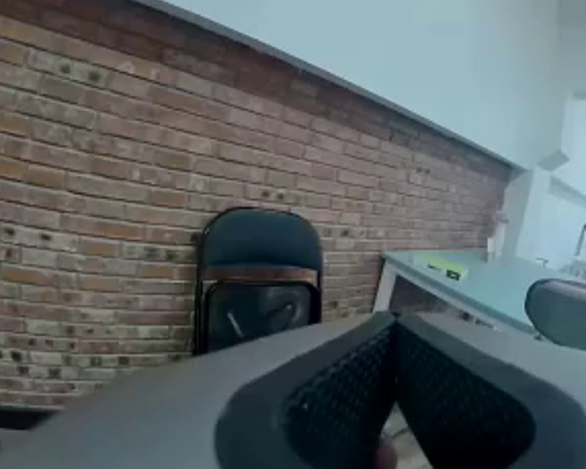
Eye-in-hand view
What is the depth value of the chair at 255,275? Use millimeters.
Somewhere near 1143 mm.
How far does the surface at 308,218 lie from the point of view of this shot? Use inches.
Looks like 48.9 in.
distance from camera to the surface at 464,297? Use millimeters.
Around 1082 mm.
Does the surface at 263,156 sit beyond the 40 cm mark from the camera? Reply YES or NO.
YES
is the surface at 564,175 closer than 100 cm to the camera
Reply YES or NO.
NO
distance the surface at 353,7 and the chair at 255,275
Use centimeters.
approx 99.8 cm
